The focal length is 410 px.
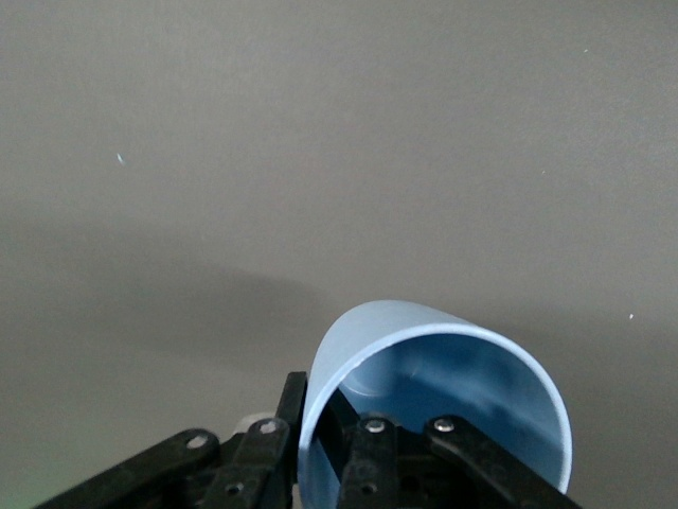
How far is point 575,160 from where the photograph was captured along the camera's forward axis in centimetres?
30.2

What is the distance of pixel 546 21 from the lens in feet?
0.941

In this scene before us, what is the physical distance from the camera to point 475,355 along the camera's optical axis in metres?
0.190

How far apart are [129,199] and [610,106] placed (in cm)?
37.8

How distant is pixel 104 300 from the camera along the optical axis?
0.359 m

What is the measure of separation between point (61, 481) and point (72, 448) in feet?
0.135

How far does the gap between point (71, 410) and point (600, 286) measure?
18.79 inches

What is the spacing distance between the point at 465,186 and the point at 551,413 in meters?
0.206

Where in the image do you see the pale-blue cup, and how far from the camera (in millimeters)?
(425, 392), 218 millimeters

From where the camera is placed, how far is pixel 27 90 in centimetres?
32.9

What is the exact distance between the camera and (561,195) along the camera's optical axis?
308 millimetres

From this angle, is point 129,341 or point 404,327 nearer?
point 404,327

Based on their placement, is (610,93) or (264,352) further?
(264,352)

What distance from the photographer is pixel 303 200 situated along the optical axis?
32.7 centimetres

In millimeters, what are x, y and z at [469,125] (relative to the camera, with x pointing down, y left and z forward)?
(-99, -95, 305)

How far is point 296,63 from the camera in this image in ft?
1.009

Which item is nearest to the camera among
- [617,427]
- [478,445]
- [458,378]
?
[478,445]

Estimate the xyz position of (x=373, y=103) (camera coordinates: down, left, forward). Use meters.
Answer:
(-0.117, -0.023, 0.308)
